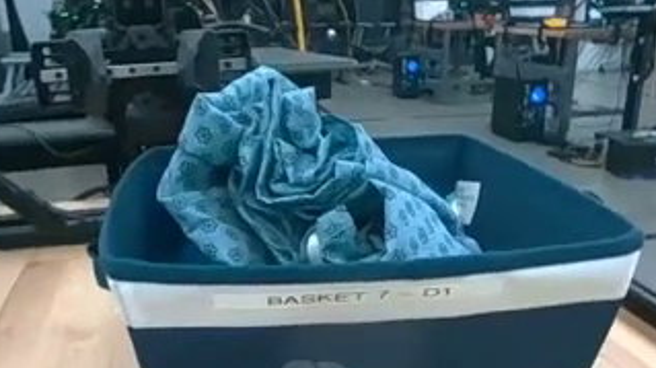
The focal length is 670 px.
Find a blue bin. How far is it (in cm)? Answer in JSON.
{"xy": [467, 332], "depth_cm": 34.0}
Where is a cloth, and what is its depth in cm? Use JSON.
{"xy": [286, 194], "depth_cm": 36.0}
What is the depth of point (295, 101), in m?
0.375
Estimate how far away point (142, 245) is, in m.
0.444
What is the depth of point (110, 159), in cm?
106.8
